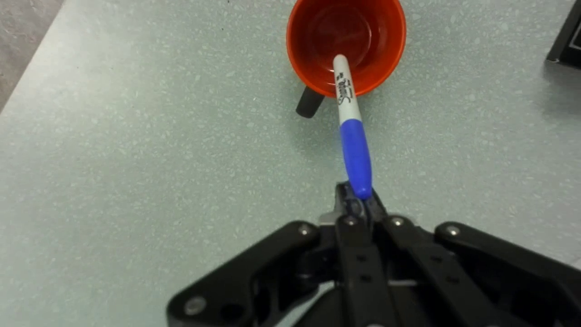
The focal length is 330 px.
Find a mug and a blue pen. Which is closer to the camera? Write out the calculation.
Mug: at (354, 28), depth ≈ 31.4 cm
Blue pen: at (354, 142), depth ≈ 16.7 cm
Depths: 16.7 < 31.4
Closer: blue pen
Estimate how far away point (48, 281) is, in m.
0.465
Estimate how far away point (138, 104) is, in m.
0.366
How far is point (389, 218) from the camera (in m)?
0.129
